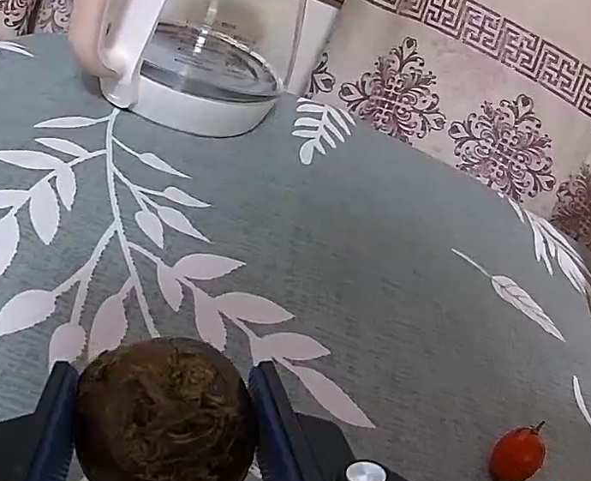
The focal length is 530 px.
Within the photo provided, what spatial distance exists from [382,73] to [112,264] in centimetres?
41.0

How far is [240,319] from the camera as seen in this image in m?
0.23

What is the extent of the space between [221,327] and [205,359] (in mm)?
110

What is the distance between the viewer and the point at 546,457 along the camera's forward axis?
0.25 meters

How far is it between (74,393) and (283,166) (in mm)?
288

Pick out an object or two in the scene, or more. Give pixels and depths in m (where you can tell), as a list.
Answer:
- dark brown round fruit (165, 425): 0.098 m
- tomato (516, 452): 0.220 m
- glass kettle (208, 3)

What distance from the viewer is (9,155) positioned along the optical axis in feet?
0.79

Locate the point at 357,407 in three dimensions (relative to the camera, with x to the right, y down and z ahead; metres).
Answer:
(0.029, 0.071, 0.222)

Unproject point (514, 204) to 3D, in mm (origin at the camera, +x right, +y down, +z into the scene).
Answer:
(240, -38, 538)

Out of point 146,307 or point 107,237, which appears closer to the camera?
point 146,307

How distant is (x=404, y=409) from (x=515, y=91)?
45.7 cm

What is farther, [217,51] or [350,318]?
[217,51]

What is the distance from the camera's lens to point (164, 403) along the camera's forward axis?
101 mm

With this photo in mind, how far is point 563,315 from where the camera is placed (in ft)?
1.33

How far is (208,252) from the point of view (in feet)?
0.84

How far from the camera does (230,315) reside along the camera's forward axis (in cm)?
23.0

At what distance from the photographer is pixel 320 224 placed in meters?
0.33

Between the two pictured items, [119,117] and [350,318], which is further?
[119,117]
